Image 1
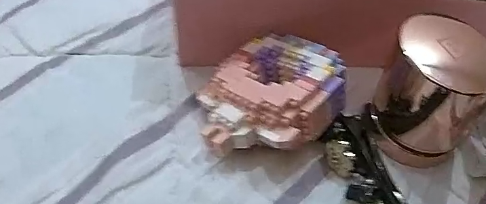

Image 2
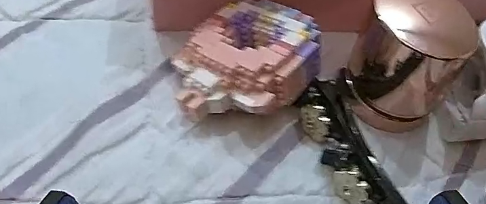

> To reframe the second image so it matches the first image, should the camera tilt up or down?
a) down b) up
b
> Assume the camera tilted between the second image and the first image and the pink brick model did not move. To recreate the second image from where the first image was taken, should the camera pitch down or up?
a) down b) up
a
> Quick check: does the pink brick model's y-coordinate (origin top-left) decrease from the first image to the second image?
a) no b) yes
b
